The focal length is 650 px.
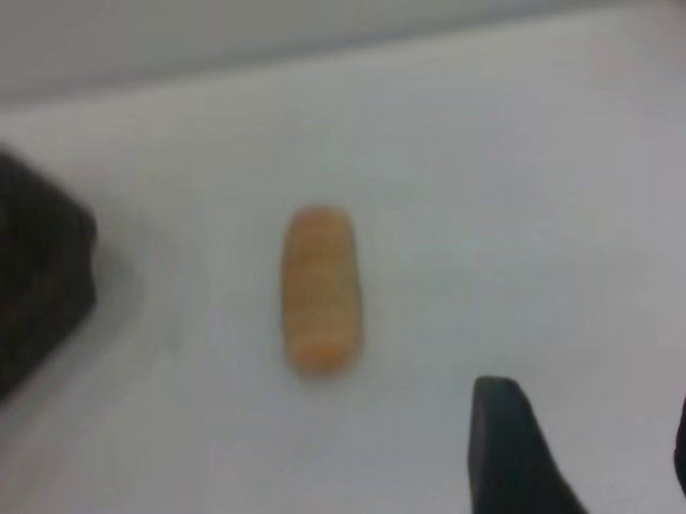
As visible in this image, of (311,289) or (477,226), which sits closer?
(311,289)

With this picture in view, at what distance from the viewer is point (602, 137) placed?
585mm

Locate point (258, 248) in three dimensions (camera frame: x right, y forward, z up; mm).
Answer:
(-70, 585, 12)

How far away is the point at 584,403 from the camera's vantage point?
1.492 ft

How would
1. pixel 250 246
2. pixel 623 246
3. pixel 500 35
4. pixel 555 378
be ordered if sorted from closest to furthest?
1. pixel 555 378
2. pixel 623 246
3. pixel 250 246
4. pixel 500 35

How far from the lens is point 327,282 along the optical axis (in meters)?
0.503

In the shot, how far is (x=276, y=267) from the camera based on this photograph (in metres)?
0.570

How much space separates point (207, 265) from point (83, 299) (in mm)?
107

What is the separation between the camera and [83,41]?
0.718 metres

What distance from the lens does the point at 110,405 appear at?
0.523 metres

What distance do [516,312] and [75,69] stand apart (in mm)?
560

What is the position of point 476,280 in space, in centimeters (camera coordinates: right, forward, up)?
(11.2, 52.6, -1.4)

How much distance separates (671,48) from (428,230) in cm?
30.8

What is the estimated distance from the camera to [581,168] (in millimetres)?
570

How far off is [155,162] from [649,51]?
1.636ft

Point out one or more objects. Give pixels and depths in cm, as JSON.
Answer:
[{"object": "bread", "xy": [319, 287], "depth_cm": 50.1}, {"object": "basket", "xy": [38, 278], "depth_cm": 51.2}]

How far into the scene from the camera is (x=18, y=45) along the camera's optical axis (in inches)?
28.28

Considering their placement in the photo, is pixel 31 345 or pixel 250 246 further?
pixel 250 246
